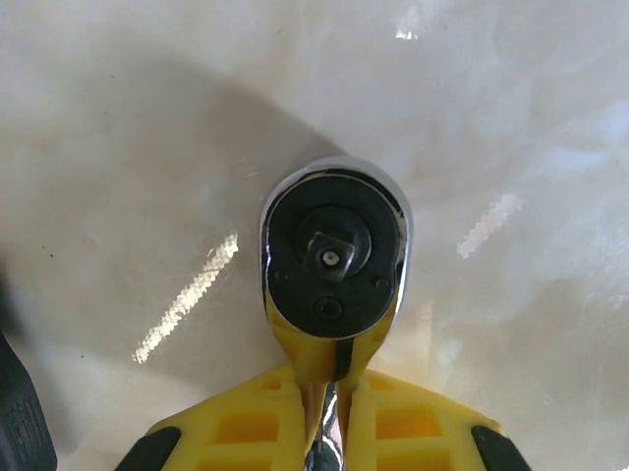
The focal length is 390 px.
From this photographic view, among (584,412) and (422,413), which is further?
(584,412)

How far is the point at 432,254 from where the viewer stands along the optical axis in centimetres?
7.9

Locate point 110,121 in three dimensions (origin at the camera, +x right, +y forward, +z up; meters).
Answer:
(-0.040, 0.075, 0.023)

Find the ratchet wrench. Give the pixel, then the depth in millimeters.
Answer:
(335, 255), 67 millimeters

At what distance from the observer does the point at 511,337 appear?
8.4cm

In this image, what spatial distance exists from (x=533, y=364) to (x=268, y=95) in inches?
3.19

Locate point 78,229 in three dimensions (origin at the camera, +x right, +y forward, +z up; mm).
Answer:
(-51, 83, 2)

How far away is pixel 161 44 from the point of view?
0.228 feet

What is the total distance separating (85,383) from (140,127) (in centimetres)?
6.7

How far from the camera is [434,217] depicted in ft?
0.252

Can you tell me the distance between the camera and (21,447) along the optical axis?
0.091 m

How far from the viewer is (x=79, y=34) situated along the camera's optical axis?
0.070m

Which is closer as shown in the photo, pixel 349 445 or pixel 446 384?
pixel 349 445

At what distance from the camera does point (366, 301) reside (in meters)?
0.069

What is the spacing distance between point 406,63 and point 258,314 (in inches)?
2.32

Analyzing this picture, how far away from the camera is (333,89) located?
2.76 inches

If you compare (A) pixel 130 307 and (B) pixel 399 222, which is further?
(A) pixel 130 307
